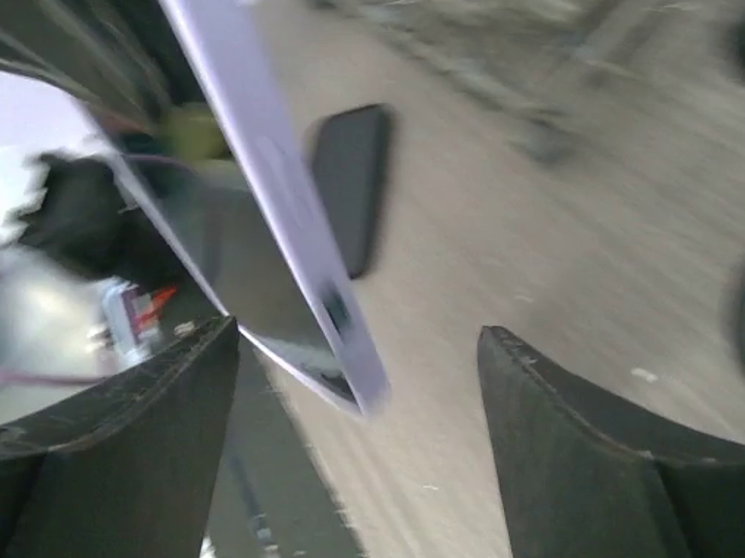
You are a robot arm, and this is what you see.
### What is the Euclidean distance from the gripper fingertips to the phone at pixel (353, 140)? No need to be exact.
About 13 inches.

